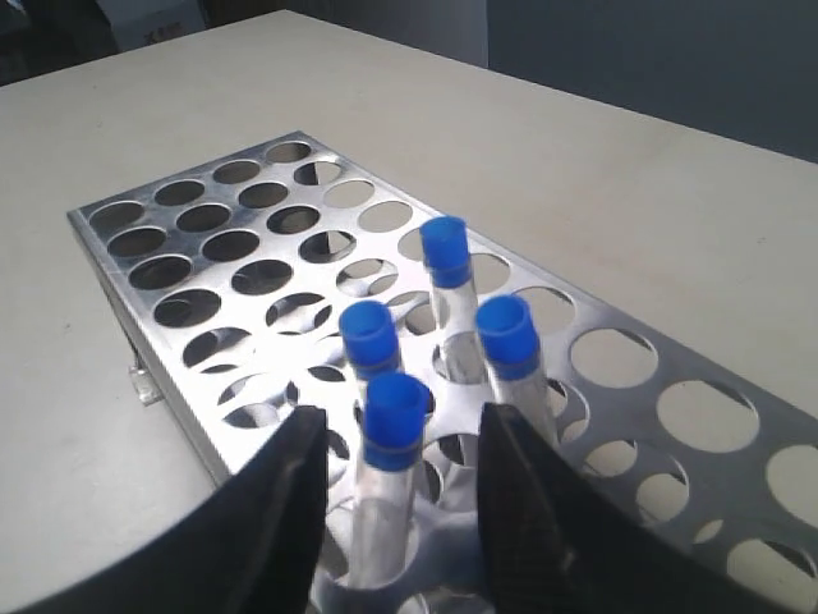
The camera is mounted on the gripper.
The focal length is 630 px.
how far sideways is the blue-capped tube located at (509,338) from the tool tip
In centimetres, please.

The horizontal offset in the image from the tool tip to the blue-capped tube located at (509,338) is 2.1 centimetres right.

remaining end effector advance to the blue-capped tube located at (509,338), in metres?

Moving straight along its axis, the tool tip reaches the level of the blue-capped tube located at (509,338) after 0.009 metres.

